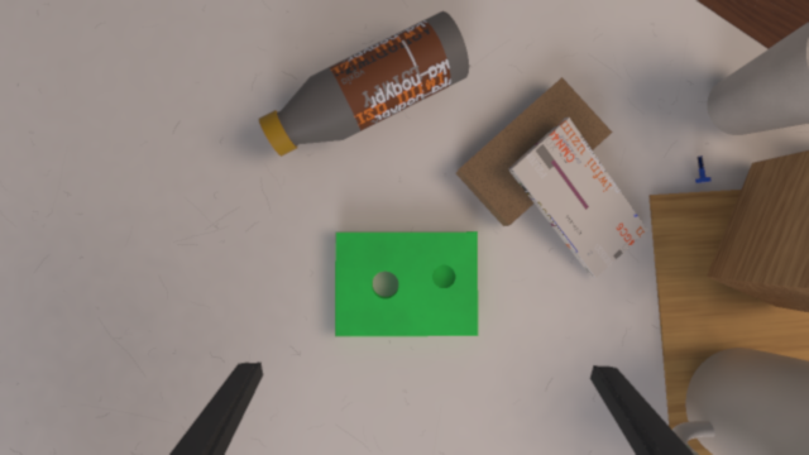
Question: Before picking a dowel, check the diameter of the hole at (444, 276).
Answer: Around 1.8 centimetres.

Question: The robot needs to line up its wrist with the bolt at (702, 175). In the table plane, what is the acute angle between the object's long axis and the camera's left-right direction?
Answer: Around 83°.

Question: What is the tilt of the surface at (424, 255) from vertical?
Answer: Around 90°.

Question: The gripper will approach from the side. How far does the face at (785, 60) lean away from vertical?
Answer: Around 8°.

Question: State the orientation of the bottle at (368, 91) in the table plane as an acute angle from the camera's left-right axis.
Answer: Around 27°.

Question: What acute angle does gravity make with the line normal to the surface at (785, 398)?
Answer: Around 88°.

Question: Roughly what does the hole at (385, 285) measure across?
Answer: Around 2.1 centimetres.

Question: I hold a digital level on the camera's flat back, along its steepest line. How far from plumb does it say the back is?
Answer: Around 88°.

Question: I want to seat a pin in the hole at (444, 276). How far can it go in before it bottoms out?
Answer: Around 0.5 centimetres.

